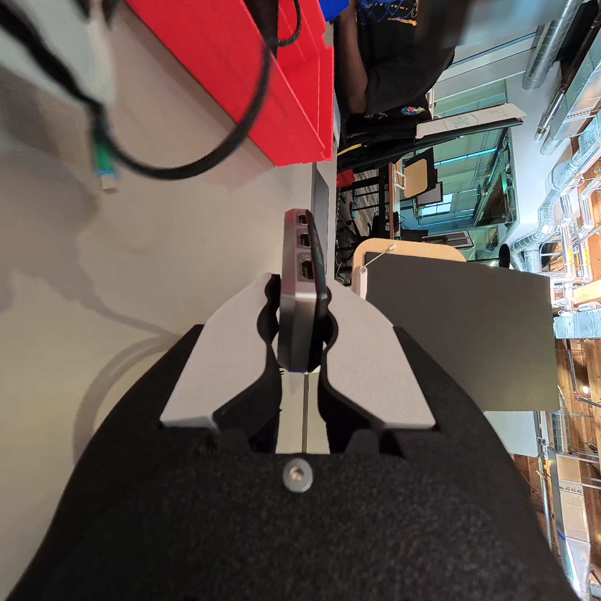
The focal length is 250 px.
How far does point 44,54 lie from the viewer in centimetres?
13.2

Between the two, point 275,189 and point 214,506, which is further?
point 275,189

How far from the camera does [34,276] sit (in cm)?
17.0

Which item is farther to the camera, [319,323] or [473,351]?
[473,351]

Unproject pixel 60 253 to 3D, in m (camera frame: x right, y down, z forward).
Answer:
(-0.174, -0.034, 0.183)

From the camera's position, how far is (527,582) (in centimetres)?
3.8

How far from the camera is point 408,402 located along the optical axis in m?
0.07

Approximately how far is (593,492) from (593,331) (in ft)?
9.90

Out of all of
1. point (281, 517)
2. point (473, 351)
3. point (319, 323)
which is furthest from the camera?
point (473, 351)

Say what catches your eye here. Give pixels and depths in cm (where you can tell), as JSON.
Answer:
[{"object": "pale grey table", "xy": [162, 244], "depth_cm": 25.5}, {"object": "cable", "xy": [227, 143]}, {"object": "red bin", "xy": [233, 70], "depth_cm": 27.9}, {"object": "grey HDMI switch", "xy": [297, 292], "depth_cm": 8.9}]

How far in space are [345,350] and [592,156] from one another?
5.14 meters

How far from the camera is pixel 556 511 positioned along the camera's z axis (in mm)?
3897

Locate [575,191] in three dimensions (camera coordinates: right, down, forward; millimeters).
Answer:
(4255, -1688, 3901)

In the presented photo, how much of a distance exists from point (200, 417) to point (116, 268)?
0.21 meters

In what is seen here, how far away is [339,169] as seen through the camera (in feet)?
3.84

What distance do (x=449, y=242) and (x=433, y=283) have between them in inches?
62.19

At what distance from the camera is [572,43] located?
4038 millimetres

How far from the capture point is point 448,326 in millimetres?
487
